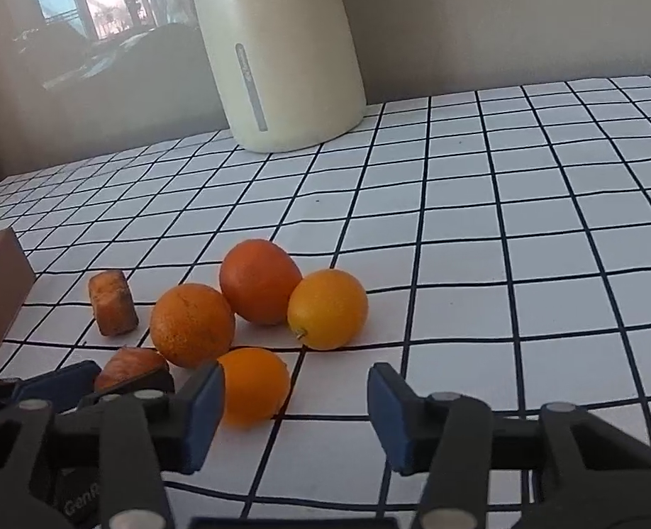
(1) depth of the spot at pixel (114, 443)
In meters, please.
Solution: I'd say 0.074 meters.
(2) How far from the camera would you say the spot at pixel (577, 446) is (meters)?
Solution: It's roughly 0.074 meters from the lens.
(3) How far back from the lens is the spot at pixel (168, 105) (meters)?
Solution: Approximately 0.606 meters.
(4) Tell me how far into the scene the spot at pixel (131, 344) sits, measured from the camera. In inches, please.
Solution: The depth is 10.6 inches.
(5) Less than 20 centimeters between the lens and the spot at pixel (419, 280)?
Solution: no
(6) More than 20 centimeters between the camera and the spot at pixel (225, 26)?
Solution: yes
